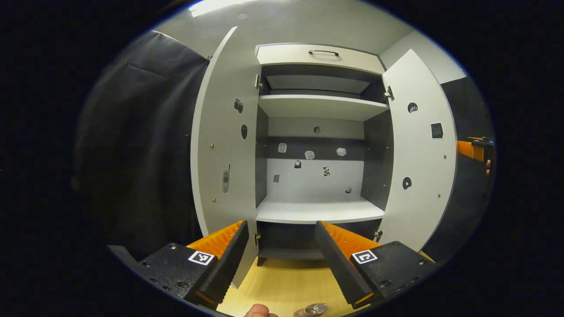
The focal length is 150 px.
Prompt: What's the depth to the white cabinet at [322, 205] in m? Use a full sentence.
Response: In camera coordinates, the white cabinet at [322, 205] has a depth of 0.511 m.

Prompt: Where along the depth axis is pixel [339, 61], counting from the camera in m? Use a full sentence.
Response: Along the camera's viewing axis, pixel [339, 61] is 0.361 m out.

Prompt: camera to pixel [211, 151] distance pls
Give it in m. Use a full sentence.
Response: Measured from the camera, pixel [211, 151] is 0.193 m away.

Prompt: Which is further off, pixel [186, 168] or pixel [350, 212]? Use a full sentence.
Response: Between pixel [186, 168] and pixel [350, 212], the greater distance from the camera belongs to pixel [186, 168].

